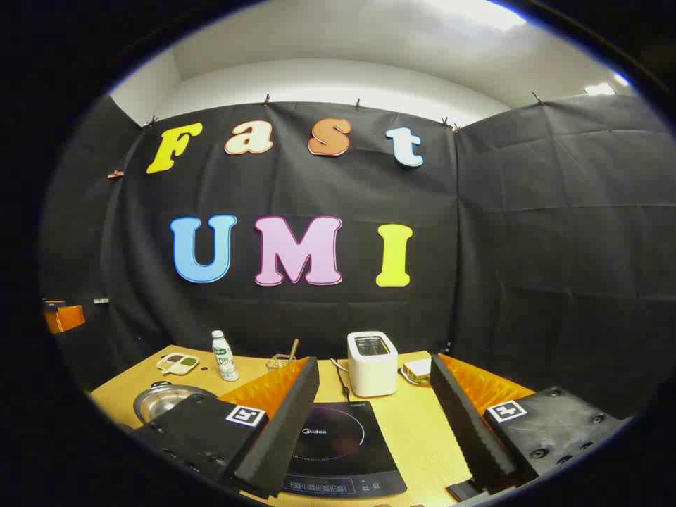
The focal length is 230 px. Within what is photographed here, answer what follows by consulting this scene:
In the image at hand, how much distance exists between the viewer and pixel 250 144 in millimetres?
963

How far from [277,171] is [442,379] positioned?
43.02 inches

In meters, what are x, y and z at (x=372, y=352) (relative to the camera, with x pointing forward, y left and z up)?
(0.580, -0.089, -0.318)

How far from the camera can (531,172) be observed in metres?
0.724

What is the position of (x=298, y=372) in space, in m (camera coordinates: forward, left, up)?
(0.119, 0.027, -0.082)

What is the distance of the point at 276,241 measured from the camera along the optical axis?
97.4 cm

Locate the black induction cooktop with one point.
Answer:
(341, 451)

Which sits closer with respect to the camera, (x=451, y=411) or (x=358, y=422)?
(x=451, y=411)

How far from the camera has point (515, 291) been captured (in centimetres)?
81.9

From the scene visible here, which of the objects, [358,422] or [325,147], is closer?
[358,422]

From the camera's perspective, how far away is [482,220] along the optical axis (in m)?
1.052

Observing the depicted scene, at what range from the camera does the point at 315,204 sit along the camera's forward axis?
1.024 m

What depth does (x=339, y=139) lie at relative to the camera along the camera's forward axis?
1069 millimetres

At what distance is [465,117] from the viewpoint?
1.263m

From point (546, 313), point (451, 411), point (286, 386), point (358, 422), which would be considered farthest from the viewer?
point (546, 313)

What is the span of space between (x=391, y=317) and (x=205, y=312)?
907mm

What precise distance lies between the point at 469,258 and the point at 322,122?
1.198 m

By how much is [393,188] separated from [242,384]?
3.935 feet
